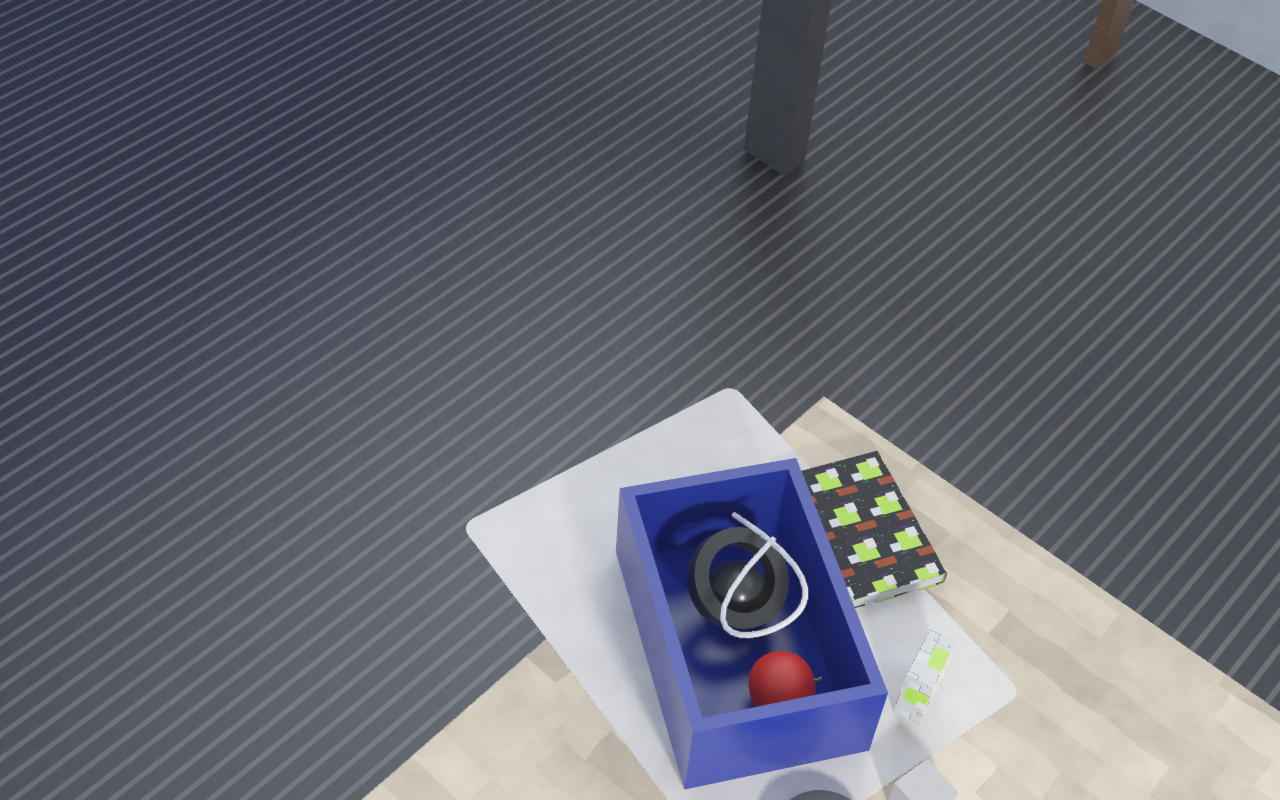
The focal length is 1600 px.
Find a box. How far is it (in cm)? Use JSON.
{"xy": [924, 676], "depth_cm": 163.7}
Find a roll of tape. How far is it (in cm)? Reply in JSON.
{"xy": [706, 594], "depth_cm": 168.1}
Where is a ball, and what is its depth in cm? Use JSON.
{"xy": [744, 591], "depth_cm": 171.2}
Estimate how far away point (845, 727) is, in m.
1.61
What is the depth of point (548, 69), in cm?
358.7
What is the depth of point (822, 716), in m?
1.58
